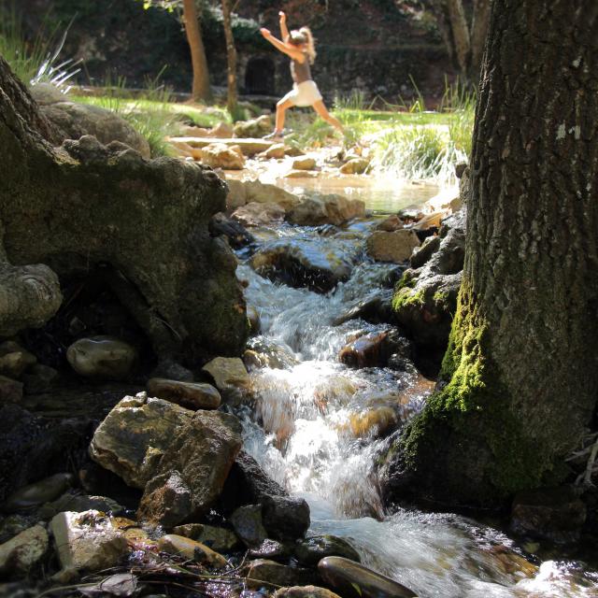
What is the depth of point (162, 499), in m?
2.762
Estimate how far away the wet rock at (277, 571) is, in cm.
251.6
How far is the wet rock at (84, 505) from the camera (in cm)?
282.6
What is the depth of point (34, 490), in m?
2.898
